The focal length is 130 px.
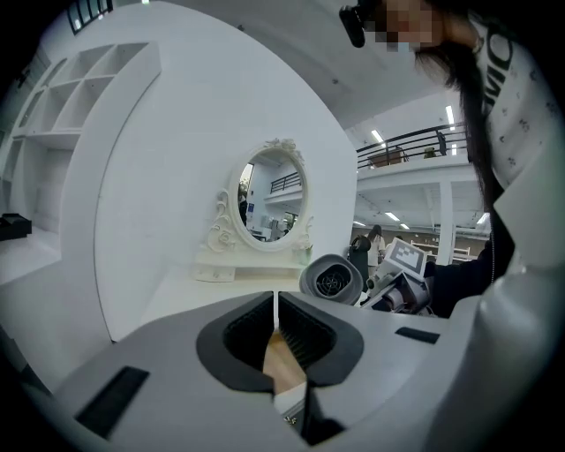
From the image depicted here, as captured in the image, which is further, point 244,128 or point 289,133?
point 289,133

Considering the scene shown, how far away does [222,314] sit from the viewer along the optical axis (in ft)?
0.212

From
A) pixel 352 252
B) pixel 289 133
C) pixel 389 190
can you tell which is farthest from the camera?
pixel 389 190

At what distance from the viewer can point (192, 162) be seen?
55.3 centimetres

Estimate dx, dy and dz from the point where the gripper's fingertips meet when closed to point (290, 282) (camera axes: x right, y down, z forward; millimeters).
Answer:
(52, 263, 598)

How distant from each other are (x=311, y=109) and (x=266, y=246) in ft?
3.805

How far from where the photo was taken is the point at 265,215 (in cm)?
79.1

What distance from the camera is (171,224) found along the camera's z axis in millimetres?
530

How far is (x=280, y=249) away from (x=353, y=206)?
0.939 meters

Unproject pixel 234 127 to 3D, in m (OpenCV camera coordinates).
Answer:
(-0.256, -0.550, 0.627)

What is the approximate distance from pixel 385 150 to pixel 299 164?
11.696 feet

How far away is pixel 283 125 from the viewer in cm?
76.1

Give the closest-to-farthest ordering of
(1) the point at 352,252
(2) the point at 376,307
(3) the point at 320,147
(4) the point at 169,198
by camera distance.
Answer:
(2) the point at 376,307 → (4) the point at 169,198 → (3) the point at 320,147 → (1) the point at 352,252

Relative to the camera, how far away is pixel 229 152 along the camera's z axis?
2.074ft

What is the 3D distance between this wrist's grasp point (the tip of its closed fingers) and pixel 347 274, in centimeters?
7.5

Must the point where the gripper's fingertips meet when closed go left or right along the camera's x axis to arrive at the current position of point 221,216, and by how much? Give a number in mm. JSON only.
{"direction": "left", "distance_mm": 294}

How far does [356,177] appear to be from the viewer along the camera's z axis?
127.1cm

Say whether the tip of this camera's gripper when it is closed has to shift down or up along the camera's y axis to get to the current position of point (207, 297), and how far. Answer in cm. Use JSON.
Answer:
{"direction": "down", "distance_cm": 19.9}

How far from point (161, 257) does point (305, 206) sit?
87.5 centimetres

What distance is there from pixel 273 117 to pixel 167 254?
994 millimetres

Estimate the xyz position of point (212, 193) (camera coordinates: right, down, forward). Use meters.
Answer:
(-0.334, -0.157, 0.608)

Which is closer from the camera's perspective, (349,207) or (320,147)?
(320,147)

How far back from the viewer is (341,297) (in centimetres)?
12.1

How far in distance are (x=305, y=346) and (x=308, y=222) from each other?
84.0cm

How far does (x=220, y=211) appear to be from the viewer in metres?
0.614

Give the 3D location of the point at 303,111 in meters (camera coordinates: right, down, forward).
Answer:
(0.180, -0.890, 0.846)
